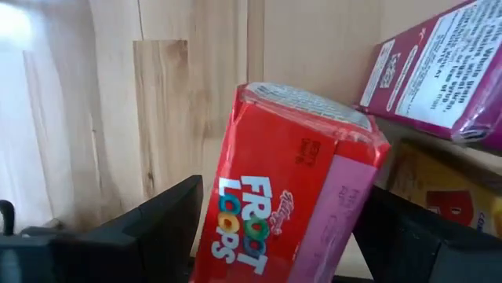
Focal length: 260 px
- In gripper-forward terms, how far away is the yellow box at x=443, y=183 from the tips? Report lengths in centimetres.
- Approx. 1.0 centimetres.
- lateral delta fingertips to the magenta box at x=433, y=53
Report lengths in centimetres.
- 5.8 centimetres right.
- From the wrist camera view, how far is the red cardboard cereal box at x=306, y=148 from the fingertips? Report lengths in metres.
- Approx. 0.045 metres.
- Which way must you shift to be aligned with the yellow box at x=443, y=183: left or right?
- Right.
